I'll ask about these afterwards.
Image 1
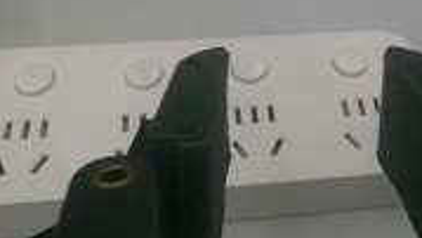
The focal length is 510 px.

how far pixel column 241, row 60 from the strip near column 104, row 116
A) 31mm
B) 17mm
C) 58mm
C)
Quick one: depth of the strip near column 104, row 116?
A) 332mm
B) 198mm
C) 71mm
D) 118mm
B)
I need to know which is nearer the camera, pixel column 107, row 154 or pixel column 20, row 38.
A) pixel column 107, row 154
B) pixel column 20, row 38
A)
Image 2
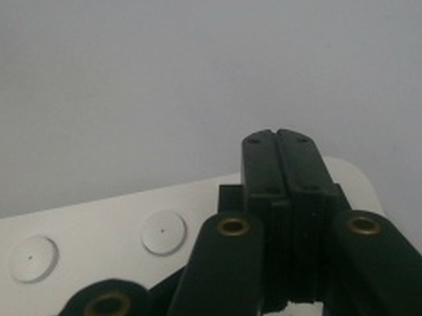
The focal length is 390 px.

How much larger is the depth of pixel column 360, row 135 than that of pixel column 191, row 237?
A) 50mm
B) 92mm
A)
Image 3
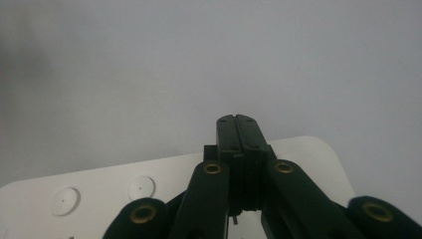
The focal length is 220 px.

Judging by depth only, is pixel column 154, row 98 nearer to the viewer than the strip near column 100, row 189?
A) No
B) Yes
A)
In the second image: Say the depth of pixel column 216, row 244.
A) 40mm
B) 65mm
B)
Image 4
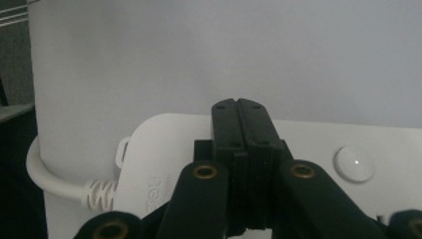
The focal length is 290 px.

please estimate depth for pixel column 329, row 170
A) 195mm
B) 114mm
B)
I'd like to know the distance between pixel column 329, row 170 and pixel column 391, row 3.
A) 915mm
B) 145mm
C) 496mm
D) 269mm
B)
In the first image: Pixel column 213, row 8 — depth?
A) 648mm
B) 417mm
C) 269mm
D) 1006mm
C)
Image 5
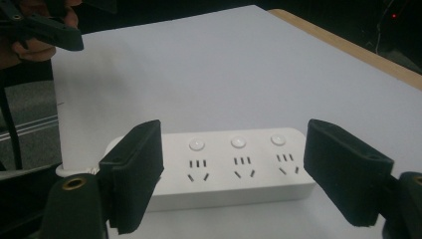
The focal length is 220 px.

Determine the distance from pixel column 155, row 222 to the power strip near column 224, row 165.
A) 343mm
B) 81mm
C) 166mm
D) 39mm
B)
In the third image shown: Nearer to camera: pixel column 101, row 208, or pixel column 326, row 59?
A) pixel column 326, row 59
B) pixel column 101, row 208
B)
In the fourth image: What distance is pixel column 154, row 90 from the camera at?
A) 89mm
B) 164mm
B)
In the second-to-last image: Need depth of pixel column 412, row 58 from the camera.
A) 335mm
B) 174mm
B)
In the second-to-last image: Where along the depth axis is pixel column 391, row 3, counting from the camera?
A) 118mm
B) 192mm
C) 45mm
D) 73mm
B)
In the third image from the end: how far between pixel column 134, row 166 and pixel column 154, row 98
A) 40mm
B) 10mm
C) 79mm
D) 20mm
C)
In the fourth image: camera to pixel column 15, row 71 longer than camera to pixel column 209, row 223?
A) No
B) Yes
B)
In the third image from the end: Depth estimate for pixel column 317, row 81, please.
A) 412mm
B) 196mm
B)
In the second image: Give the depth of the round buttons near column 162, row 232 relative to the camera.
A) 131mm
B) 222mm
A)
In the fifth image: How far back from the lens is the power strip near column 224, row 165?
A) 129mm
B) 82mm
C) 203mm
C)
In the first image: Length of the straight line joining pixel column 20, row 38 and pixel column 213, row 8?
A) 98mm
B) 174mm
A)
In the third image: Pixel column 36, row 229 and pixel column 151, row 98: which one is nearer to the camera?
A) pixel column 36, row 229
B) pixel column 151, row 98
A)
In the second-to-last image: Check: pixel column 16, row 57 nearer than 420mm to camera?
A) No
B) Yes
A)
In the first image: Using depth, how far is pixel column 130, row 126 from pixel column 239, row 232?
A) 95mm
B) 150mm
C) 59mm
C)
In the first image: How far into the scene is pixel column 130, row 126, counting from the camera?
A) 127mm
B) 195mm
B)
